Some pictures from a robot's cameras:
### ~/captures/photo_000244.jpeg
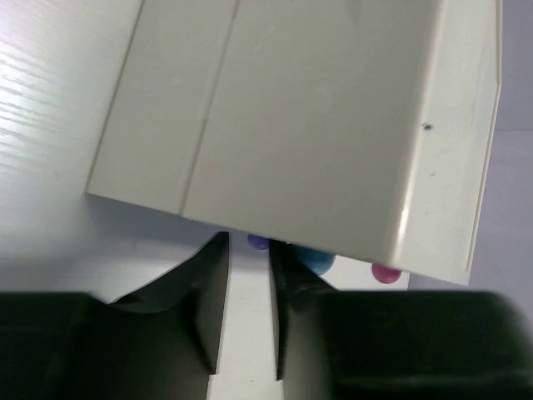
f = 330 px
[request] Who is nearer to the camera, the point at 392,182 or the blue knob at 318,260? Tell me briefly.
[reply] Closer: the point at 392,182
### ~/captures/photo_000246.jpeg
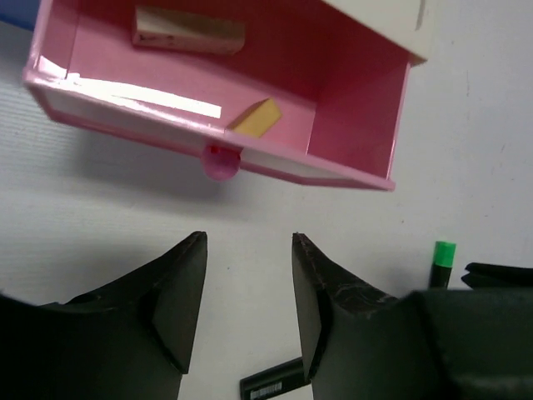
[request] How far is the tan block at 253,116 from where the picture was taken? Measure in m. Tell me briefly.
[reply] About 0.176 m from the camera.
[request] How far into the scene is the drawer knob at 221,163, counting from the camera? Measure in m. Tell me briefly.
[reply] That's 0.141 m.
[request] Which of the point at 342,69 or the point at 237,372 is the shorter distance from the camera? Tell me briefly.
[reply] The point at 342,69 is closer.
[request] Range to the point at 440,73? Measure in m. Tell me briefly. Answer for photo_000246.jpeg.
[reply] Close to 0.419 m.
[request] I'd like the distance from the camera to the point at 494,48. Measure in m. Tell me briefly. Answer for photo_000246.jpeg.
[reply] About 0.476 m from the camera.
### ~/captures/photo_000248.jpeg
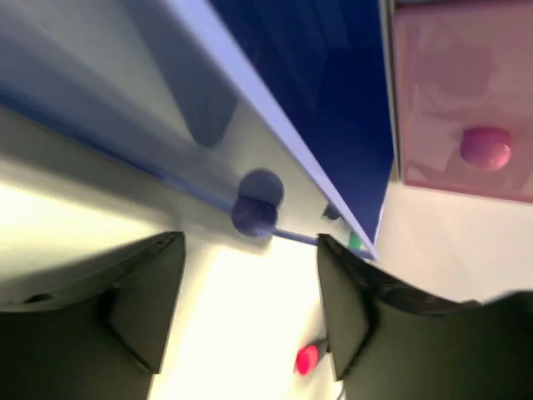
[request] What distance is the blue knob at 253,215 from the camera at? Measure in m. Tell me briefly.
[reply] The depth is 0.130 m.
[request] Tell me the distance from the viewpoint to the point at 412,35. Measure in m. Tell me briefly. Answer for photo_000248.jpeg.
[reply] The depth is 0.103 m.
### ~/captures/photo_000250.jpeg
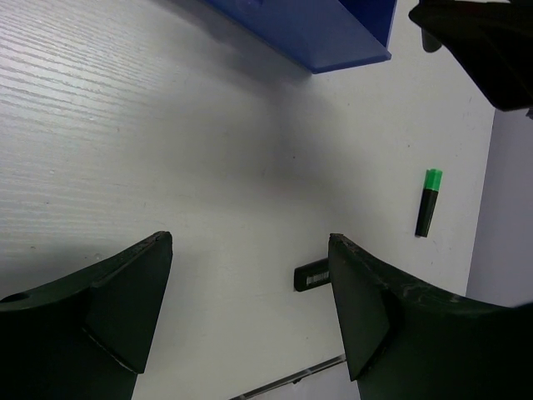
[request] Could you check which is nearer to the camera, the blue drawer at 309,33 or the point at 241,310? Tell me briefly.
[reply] The blue drawer at 309,33, it seems.
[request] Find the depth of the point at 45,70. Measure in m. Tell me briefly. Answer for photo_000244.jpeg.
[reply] Roughly 0.153 m.
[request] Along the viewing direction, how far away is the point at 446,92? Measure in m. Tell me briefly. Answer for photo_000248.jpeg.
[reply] Around 0.124 m.
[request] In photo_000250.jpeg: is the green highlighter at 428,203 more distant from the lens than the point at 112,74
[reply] yep
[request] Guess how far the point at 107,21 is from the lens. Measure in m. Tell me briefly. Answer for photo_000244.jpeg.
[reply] Its depth is about 0.171 m.
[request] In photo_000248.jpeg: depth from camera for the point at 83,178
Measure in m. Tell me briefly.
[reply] About 0.108 m.
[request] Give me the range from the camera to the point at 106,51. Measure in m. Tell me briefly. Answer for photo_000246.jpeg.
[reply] It's about 0.158 m away.
